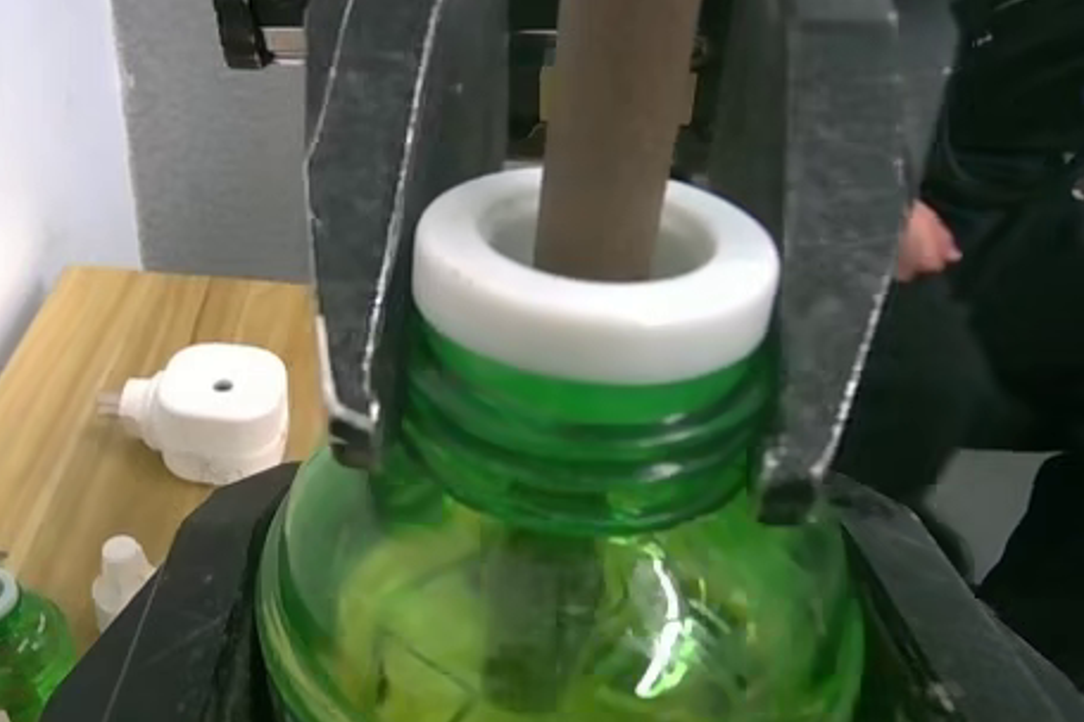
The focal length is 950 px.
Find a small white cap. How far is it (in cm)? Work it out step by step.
Position in the image: (688, 324)
Opposite edges: (413, 261), (773, 296)
Apparent span = sqrt((773 - 413)^2 + (296 - 261)^2) = 362 px
Actual span: about 2.2 cm
Depth = focal length * actual span / apparent span = 950 * 2.2 / 362 = 5.8 cm
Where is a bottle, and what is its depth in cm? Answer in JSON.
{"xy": [1, 656], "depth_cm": 31.6}
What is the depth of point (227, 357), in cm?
43.7
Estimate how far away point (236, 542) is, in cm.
7.2
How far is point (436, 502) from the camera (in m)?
0.06
